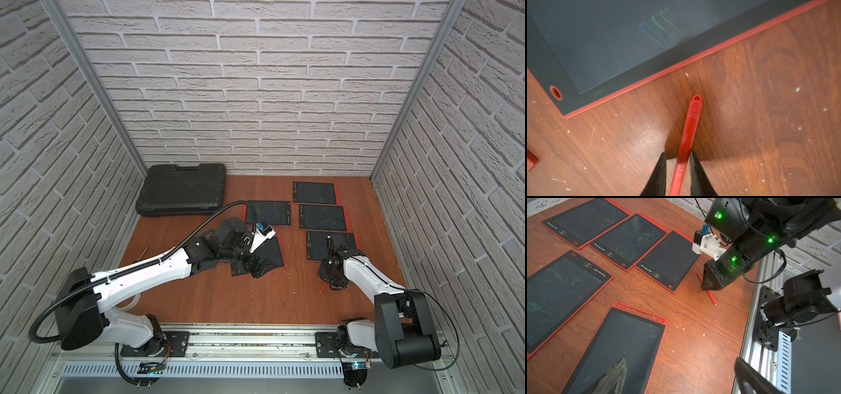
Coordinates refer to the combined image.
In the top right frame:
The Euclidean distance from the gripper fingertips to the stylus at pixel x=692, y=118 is 1.7 in.
